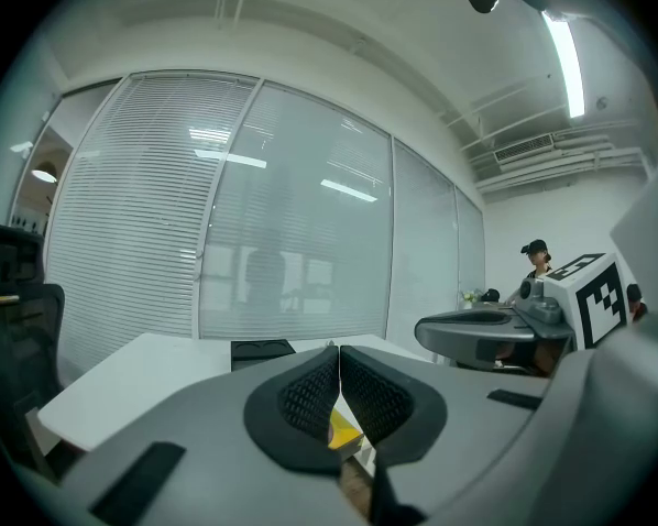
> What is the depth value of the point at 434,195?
1.378 m.
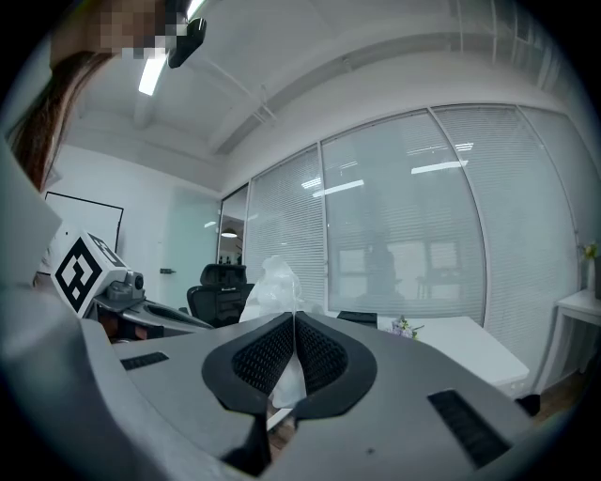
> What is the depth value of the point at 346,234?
0.992 m.
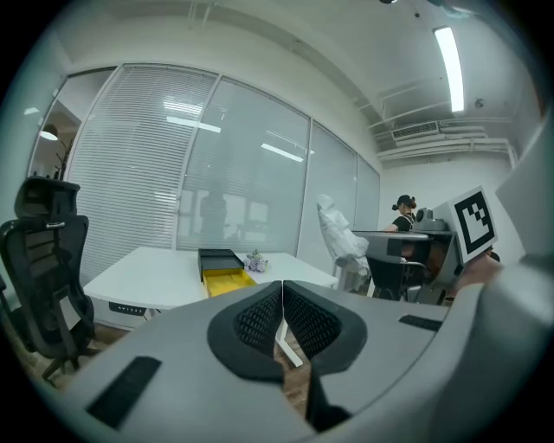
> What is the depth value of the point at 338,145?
1.573 m.
